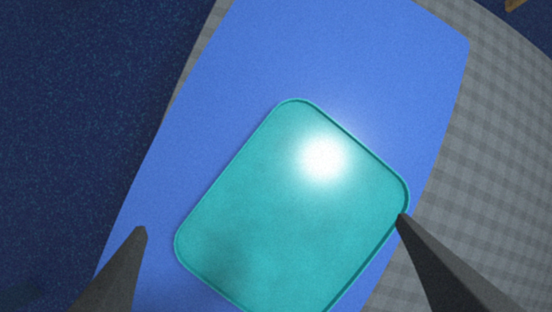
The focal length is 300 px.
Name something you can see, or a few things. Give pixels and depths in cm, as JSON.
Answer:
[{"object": "tray", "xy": [292, 219], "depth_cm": 36.2}]

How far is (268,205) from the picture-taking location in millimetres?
361

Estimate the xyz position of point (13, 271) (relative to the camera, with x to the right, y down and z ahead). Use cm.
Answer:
(-150.5, 66.7, 118.5)

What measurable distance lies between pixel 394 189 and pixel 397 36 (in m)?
0.22

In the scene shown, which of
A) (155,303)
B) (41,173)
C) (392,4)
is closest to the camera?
(155,303)

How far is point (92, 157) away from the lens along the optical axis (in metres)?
1.26

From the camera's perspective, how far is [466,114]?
1.281 feet

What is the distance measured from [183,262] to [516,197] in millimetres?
517

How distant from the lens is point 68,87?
4.177 ft

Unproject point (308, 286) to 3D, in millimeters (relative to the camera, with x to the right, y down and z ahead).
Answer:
(43, 164, 357)

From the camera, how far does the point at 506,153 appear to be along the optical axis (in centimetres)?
39.1

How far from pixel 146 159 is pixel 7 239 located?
5.457 feet

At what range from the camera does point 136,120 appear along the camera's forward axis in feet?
4.21

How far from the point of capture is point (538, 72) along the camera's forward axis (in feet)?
1.34

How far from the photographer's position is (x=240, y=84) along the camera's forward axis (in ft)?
1.22

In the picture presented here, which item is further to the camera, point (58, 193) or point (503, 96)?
point (58, 193)

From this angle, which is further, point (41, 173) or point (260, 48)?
point (41, 173)

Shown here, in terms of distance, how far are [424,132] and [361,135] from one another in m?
0.10
